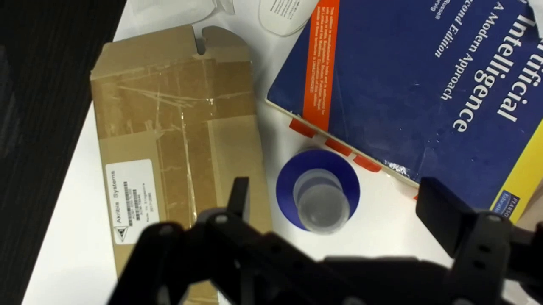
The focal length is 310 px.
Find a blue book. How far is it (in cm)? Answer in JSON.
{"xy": [410, 76], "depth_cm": 27.4}
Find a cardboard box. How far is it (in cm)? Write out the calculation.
Pixel: (174, 96)
Opposite edges: (101, 157), (259, 135)
Span in the image = sqrt((259 - 101)^2 + (157 - 135)^2) = 160 px
Actual span: about 15.0 cm
Depth = focal length * actual span / span in the image = 310 * 15.0 / 160 = 29.1 cm
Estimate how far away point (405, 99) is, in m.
0.274
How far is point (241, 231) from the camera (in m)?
0.107
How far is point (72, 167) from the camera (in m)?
0.348
